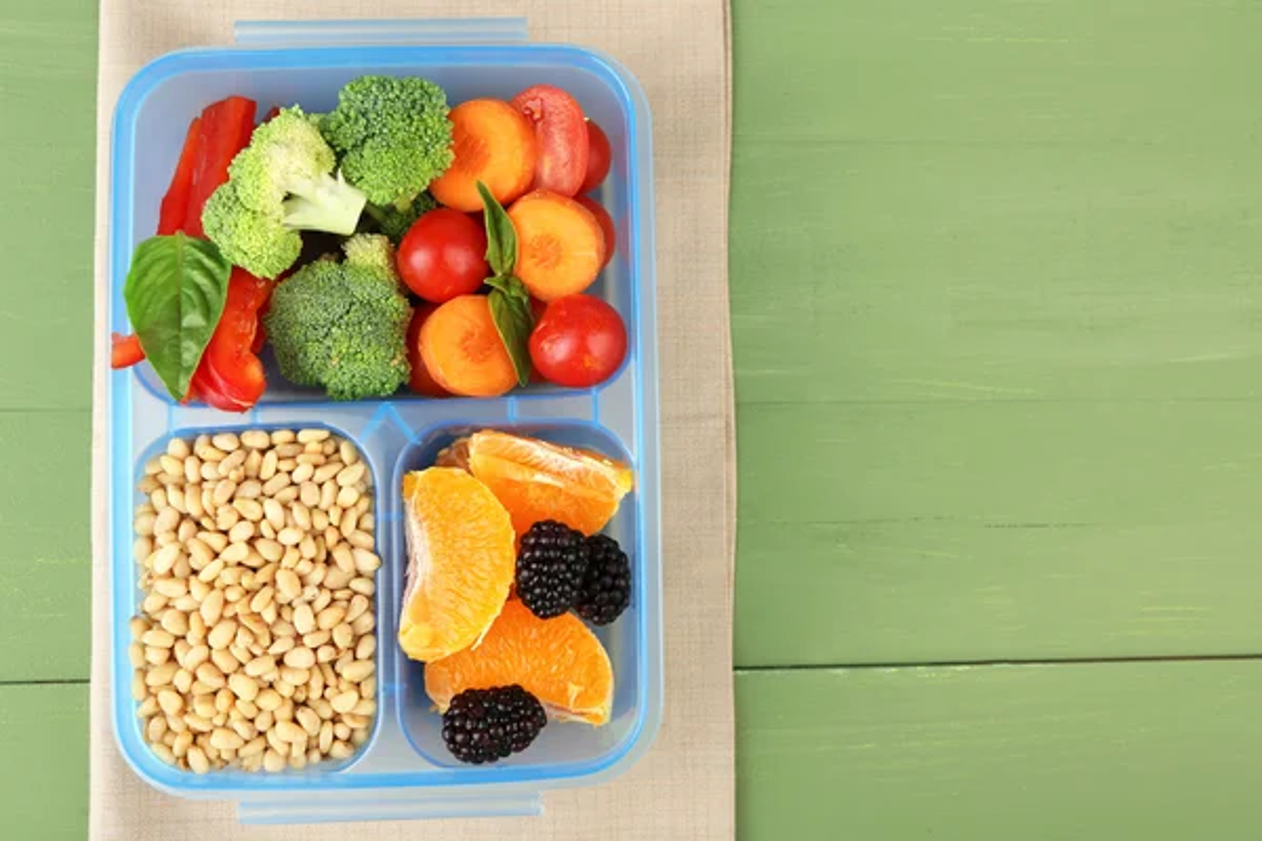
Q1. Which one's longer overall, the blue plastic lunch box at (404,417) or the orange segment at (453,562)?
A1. the blue plastic lunch box

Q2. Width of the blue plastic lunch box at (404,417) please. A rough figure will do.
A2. 163 mm

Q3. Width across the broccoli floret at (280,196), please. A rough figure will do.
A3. 43 mm

